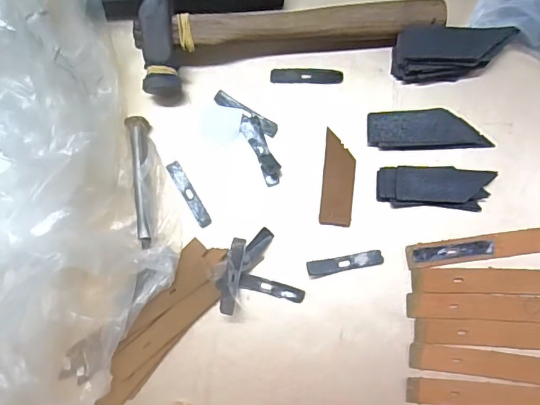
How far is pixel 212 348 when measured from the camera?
0.32 metres

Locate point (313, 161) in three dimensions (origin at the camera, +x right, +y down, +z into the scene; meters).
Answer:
(0.031, -0.029, 0.342)

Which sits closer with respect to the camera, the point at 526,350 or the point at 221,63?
the point at 526,350

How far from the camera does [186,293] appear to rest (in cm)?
32.7

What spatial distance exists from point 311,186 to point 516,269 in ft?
0.49

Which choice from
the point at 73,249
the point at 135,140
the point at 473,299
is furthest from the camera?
the point at 135,140

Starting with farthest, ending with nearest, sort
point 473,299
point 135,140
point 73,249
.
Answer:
point 135,140 > point 473,299 > point 73,249

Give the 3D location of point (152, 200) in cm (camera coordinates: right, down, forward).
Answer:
(-8.4, -0.1, 34.3)

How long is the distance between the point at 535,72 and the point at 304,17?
0.17m

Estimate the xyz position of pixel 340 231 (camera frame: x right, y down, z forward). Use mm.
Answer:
(50, 20, 332)

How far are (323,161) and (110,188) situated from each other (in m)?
0.15

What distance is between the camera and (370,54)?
0.36 m

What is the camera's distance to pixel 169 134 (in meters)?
0.36

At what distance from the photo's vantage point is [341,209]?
334mm

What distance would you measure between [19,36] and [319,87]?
0.19 m

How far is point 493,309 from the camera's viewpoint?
1.015 feet

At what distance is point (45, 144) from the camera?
298 mm

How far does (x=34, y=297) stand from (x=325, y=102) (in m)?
0.23

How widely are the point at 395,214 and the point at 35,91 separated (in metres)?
0.24

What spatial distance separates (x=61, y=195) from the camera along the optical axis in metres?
0.30

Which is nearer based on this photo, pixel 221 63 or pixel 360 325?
pixel 360 325

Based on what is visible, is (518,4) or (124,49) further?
(124,49)

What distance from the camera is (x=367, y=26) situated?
0.34 metres
